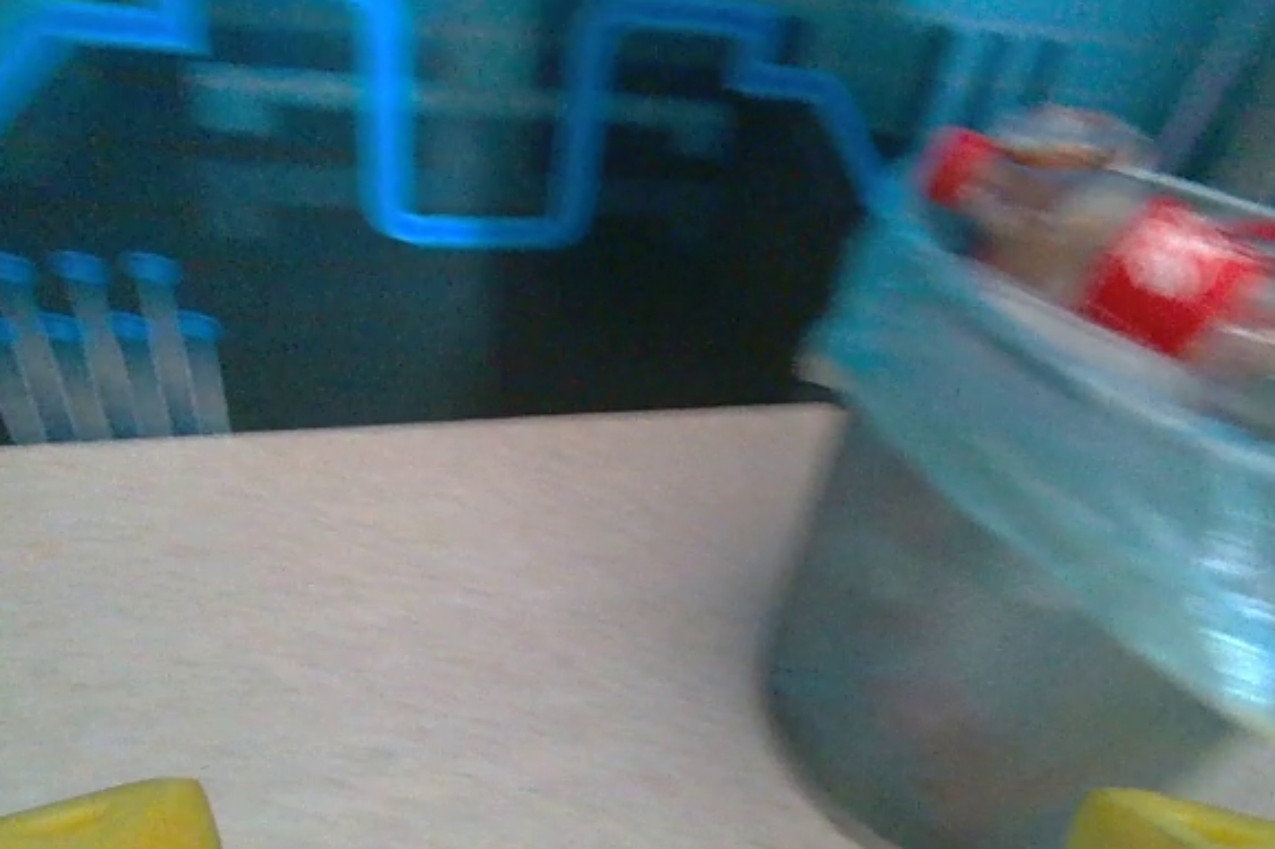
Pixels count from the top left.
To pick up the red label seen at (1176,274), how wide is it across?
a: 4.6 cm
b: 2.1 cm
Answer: a
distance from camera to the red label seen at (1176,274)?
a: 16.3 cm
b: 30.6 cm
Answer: b
